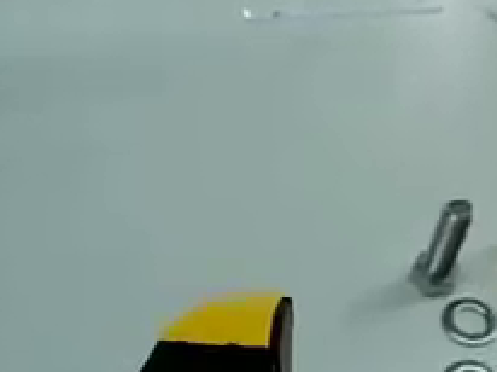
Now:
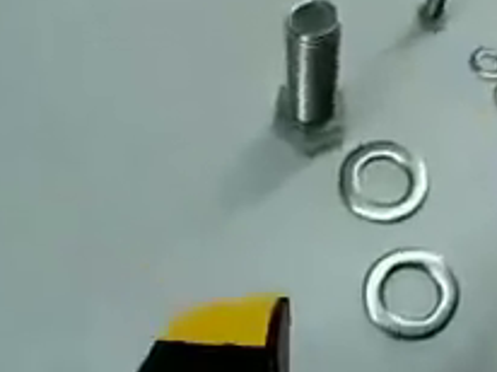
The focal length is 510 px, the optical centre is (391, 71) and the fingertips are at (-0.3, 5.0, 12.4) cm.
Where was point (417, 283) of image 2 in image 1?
out of view
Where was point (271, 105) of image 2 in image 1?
[410, 261]
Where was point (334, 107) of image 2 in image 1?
[451, 271]
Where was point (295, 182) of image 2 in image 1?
[413, 310]
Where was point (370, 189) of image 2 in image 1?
[461, 324]
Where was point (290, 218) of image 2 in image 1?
[406, 329]
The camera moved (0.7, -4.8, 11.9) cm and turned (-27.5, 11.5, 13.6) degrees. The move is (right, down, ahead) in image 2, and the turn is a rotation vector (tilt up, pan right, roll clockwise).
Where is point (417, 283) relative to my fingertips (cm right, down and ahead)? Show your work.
Match in image 1: out of view, so can't triangulate
Depth by eye ≈ 18.4 cm
Right of the camera ≈ 1.0 cm
Down from the camera ≈ 8.1 cm
From the fingertips = (right, down, depth) − fingertips = (1.0, 8.1, 18.4) − (-0.3, 5.0, 12.4) = (1.3, 3.1, 6.0) cm
Would the fingertips close on that exact spot? no
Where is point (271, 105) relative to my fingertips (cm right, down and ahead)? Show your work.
Match in image 1: (410, 261)
Lens distortion: too large to triangulate
Depth by eye ≈ 22.2 cm
Right of the camera = (x − centre x) × depth ÷ focal length = (271 − 391) × 22.2 ÷ 510 = -5.2 cm
Down from the camera = (y − centre y) × depth ÷ focal length = (105 − 71) × 22.2 ÷ 510 = 1.5 cm
From the fingertips = (right, down, depth) − fingertips = (-5.2, 1.5, 22.2) − (-0.3, 5.0, 12.4) = (-4.9, -3.5, 9.8) cm
Would the fingertips close on that exact spot? no
